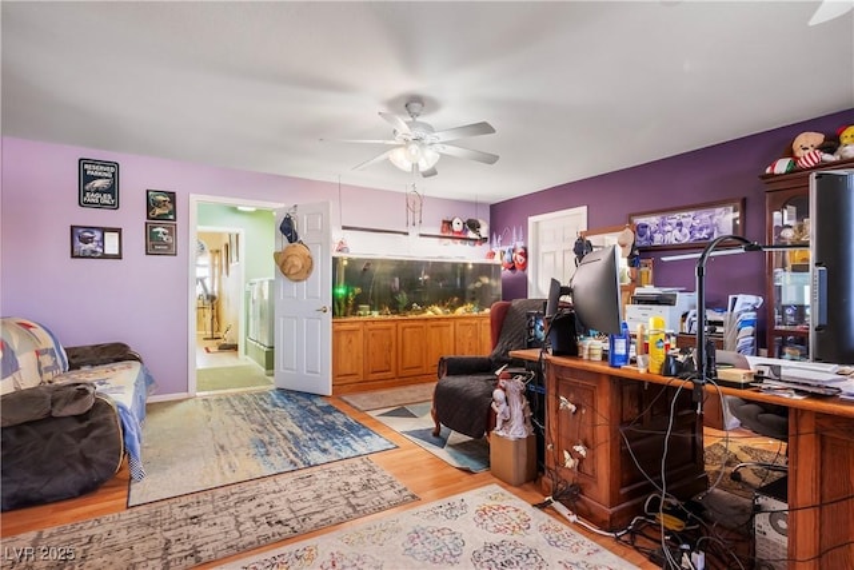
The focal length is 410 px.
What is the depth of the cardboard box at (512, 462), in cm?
246.3
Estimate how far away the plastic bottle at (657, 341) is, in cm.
171.7
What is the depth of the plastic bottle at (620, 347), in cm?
187.7
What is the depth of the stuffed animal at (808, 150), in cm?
294.9
